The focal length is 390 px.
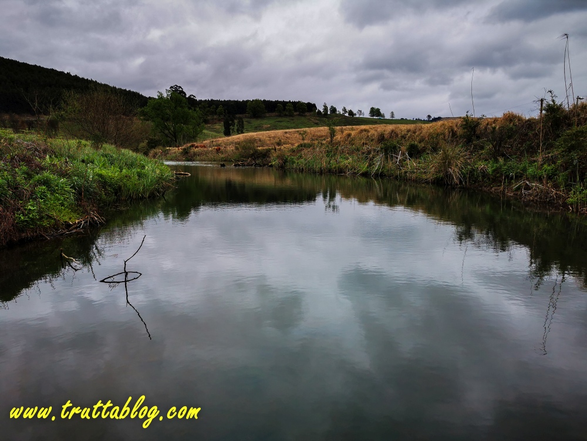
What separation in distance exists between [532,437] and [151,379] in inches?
134

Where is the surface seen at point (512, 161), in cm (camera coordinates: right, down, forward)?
(1016, -271, 1786)

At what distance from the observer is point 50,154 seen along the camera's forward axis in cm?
1195

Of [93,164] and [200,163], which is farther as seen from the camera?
[200,163]

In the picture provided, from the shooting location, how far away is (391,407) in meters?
3.39

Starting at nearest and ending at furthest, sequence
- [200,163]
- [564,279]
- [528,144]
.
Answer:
[564,279], [528,144], [200,163]

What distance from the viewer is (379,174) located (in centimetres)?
2634

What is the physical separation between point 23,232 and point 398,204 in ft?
38.8

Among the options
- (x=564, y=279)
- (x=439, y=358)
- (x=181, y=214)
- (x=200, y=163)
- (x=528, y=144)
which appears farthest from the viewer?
(x=200, y=163)

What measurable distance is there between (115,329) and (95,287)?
1744 mm

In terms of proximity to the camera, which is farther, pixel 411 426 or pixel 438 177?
pixel 438 177

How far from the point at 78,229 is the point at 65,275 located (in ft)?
10.4

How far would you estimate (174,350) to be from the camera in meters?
4.30

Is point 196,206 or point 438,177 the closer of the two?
point 196,206

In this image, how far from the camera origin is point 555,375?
3875 mm

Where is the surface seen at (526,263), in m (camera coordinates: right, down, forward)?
(4.53, 0.84, 7.48)

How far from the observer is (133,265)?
7234 millimetres

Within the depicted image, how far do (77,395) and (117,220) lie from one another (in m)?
8.45

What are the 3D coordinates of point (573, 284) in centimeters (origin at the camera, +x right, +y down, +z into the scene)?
(462, 106, 635)

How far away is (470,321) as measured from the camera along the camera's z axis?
5020 mm

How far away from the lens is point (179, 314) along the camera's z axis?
5.17m

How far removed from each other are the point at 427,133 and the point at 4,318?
30.1m

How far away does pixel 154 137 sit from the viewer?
226ft
